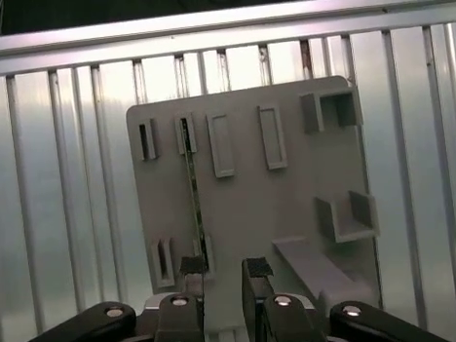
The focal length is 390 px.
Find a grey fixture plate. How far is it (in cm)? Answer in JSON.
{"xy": [280, 167], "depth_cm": 34.2}
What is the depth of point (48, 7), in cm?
117.7
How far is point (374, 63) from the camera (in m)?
0.364
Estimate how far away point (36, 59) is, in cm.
35.8
